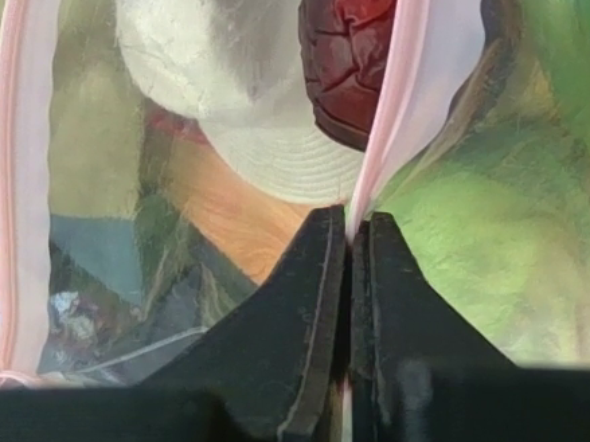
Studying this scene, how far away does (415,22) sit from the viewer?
0.126 metres

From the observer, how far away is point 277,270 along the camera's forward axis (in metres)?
0.115

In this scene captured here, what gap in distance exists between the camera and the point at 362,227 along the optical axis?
13.3 centimetres

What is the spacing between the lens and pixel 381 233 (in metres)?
0.128

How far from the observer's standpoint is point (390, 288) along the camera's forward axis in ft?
0.346

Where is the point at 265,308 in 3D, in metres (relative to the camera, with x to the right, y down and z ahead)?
(-0.003, 0.010, 0.101)

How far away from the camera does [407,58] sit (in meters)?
0.127

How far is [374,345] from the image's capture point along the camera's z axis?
0.292 ft

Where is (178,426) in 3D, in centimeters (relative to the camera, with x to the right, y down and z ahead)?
(-0.5, 0.8, 3.7)

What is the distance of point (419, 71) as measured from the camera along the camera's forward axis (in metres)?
0.127

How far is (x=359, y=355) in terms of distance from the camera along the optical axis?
90 mm
